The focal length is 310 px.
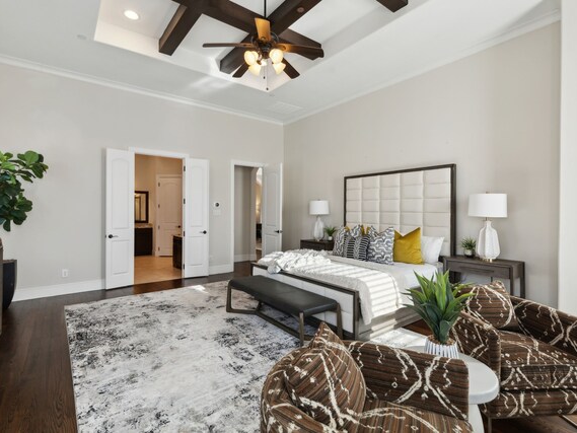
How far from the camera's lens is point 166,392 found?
221 cm

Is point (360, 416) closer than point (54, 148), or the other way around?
point (360, 416)

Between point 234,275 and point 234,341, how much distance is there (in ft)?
10.7

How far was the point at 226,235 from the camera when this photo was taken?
659 cm

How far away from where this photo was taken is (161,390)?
87.8 inches

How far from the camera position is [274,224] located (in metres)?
6.48

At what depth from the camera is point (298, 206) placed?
698 centimetres

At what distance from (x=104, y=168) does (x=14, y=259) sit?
70.3 inches

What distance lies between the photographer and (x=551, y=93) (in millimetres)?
3310

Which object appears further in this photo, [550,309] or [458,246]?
[458,246]

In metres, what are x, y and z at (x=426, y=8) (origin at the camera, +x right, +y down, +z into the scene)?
(1.42, -2.14, 3.18)

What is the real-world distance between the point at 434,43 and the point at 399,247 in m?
2.61

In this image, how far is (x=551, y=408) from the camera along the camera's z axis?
169 cm

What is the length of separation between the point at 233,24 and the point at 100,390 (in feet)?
12.6

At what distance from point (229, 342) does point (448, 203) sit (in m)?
3.26

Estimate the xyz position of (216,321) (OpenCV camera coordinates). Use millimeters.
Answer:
(-823, 1209, 3556)

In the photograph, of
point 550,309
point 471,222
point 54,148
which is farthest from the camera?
point 54,148

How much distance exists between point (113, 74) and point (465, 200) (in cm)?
552

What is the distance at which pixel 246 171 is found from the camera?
26.8ft

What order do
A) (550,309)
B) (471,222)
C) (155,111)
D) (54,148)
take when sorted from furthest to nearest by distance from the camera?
1. (155,111)
2. (54,148)
3. (471,222)
4. (550,309)

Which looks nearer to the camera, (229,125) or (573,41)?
(573,41)

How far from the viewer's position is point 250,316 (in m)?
3.72

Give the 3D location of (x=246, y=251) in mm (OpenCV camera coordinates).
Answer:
(-1094, 939, 8189)
